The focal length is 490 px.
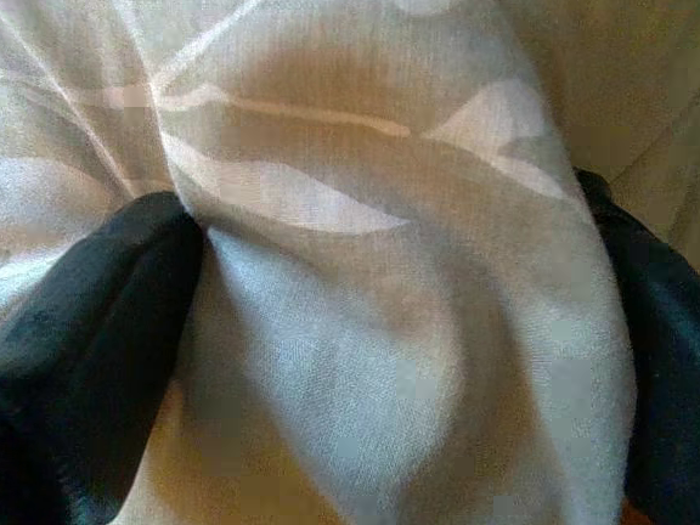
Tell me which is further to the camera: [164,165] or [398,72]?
[164,165]

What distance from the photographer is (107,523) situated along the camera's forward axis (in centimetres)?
6.6

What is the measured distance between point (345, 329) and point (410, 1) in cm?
4.7

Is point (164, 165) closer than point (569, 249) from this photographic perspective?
No

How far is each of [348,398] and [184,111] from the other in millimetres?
51

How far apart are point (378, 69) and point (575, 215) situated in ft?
0.107

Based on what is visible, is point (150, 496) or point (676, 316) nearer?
point (676, 316)

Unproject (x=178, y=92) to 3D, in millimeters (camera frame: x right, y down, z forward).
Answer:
(-27, -27, 76)

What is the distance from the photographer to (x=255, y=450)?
3.15 inches

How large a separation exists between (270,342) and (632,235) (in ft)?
0.189

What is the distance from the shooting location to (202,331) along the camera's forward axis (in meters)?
0.082

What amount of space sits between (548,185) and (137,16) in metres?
0.069

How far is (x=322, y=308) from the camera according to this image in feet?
0.251

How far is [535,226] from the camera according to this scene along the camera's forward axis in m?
0.065

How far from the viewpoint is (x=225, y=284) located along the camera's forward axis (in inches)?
3.23

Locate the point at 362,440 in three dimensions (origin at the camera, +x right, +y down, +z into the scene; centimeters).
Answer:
(0.2, 2.6, 7.2)

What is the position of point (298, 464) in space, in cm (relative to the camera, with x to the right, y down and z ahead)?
(-0.8, 3.2, 7.7)

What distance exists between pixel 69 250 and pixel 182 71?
0.104 ft

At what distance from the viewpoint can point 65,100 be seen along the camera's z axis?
0.089 meters

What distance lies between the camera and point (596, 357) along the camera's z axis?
0.064m

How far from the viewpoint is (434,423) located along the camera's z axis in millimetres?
69
